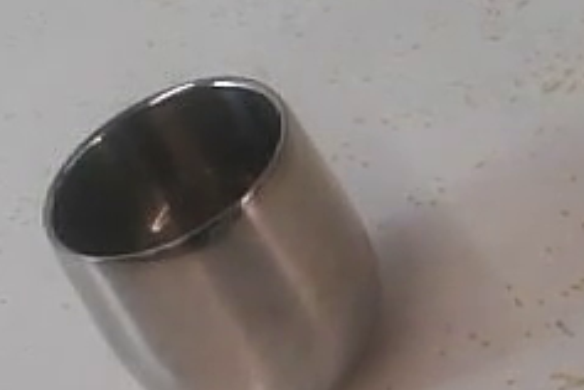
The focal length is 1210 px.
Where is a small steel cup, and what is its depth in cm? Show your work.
Location: (203, 228)
Edges: (104, 332), (337, 183)
Apparent span = sqrt((337 - 104)^2 + (332 - 183)^2) = 277 px
Real span: about 6.9 cm
Depth = focal length * real span / apparent span = 1210 * 6.9 / 277 = 30.1 cm
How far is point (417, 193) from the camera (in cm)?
37.8
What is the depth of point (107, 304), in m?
0.29
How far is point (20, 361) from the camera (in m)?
0.39
